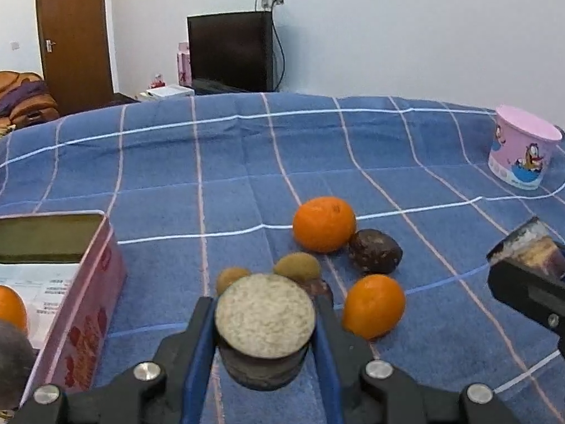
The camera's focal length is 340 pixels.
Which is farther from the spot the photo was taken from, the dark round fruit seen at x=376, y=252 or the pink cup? the pink cup
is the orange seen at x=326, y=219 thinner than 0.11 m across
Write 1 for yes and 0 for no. 1
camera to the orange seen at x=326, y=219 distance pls 0.235 m
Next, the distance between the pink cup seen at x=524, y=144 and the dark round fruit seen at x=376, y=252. 0.289 m
